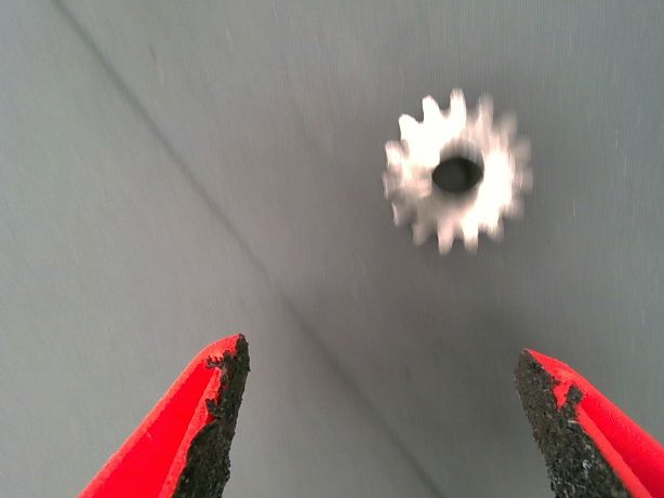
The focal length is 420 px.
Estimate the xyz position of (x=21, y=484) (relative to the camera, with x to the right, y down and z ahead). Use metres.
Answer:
(-0.132, 0.100, 0.179)

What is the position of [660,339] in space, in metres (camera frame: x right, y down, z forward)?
(0.114, 0.031, 0.140)

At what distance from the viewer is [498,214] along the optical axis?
0.443 ft

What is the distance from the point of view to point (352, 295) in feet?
0.487

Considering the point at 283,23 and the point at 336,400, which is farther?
the point at 336,400

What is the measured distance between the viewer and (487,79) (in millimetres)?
131

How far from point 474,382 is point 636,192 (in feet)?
0.275

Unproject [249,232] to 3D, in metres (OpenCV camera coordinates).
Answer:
(-0.029, -0.006, 0.148)

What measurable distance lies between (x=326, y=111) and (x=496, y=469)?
0.145 metres

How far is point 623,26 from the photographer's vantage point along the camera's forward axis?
0.124 meters

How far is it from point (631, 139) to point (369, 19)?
3.58 inches

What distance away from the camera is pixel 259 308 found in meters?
0.153

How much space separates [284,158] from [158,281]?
65 millimetres

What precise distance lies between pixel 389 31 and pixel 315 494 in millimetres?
171

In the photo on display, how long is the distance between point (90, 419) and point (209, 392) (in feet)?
0.418

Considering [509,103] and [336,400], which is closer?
[509,103]

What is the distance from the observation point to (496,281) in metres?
0.142

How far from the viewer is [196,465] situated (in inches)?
2.59

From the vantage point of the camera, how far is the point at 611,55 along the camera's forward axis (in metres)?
0.126

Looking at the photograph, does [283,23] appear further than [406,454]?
No

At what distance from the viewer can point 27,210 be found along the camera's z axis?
0.512 ft
